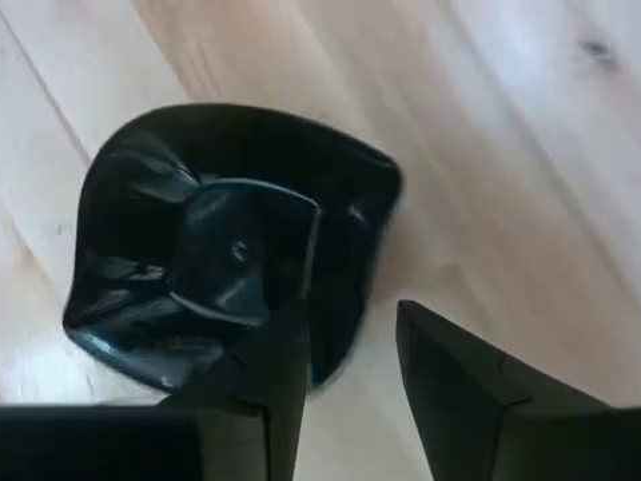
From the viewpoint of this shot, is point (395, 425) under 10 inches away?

Yes.

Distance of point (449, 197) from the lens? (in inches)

~4.8 inches.

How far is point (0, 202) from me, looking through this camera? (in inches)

~6.1 inches.

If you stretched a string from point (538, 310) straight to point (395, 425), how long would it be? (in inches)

~2.2 inches.

